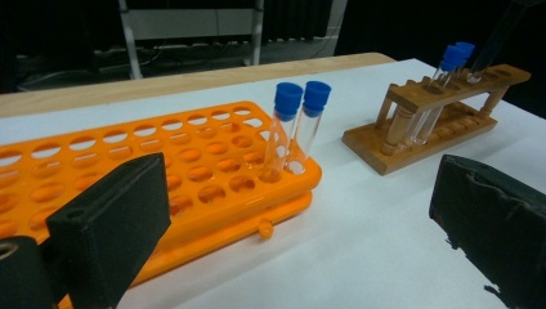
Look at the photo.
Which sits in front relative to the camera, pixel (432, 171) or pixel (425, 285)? Pixel (425, 285)
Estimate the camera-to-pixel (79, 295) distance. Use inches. 2.3 inches
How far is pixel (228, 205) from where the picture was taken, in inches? 7.1 inches
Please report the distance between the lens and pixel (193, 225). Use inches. 6.7 inches
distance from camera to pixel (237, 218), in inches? 7.5 inches
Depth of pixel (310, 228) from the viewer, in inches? 9.3 inches
